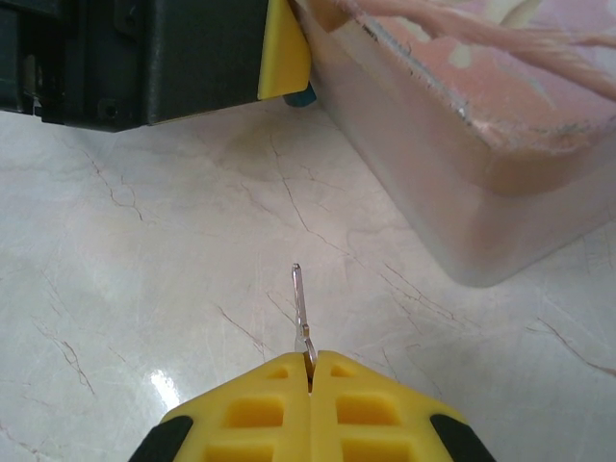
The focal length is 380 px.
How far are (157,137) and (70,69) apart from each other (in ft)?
0.381

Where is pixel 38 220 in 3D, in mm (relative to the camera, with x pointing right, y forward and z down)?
(-150, 212, -7)

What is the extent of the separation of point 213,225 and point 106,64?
0.085m

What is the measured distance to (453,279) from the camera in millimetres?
140

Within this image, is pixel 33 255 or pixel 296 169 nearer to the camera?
pixel 296 169

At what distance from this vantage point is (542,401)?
0.377 ft

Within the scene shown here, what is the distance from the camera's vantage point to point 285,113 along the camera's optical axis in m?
0.196

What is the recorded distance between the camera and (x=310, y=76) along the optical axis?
0.162 m

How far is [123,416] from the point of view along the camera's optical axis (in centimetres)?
15.0

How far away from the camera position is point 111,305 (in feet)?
0.570

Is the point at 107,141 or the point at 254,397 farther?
the point at 107,141

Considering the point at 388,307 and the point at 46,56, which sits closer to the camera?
the point at 46,56

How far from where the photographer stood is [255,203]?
0.176 m

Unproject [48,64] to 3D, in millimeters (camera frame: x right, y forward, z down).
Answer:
(-66, 97, -43)

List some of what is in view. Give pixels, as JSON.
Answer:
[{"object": "key", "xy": [301, 308]}, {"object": "pink tin", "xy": [462, 144]}, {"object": "padlock", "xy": [304, 96]}]

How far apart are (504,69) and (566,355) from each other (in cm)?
9.8

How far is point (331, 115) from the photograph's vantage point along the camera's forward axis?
179 millimetres

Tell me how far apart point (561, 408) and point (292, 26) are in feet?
0.487
